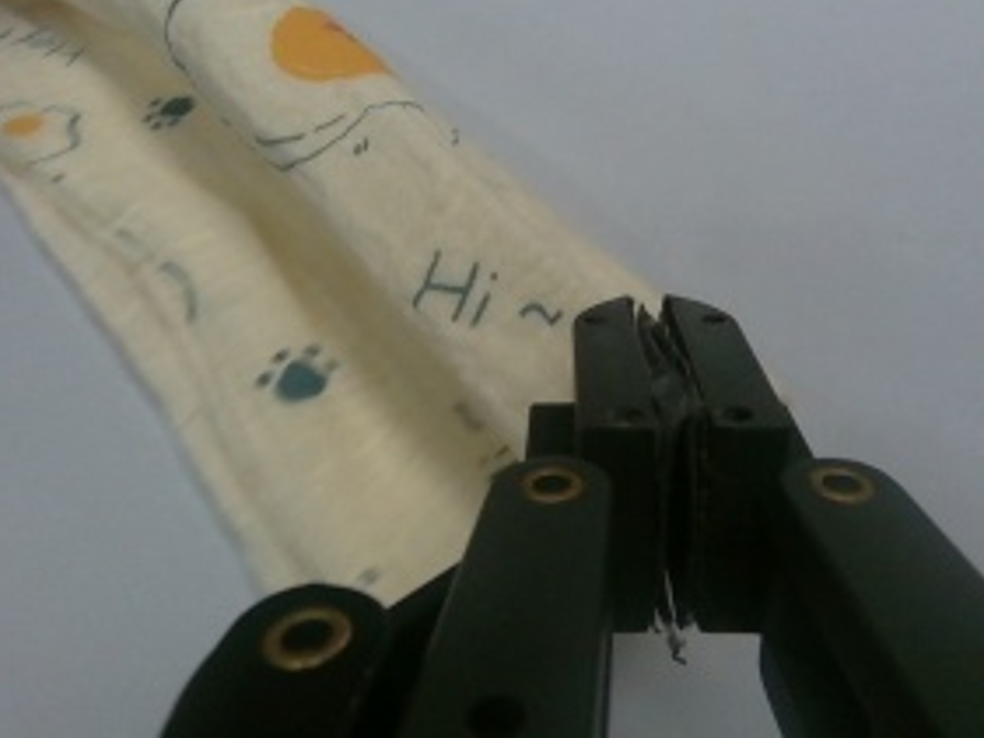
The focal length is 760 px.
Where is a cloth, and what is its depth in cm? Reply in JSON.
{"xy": [334, 285], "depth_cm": 18.7}
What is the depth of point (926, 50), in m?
0.23
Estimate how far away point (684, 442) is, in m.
0.09
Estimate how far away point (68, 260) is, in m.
0.20
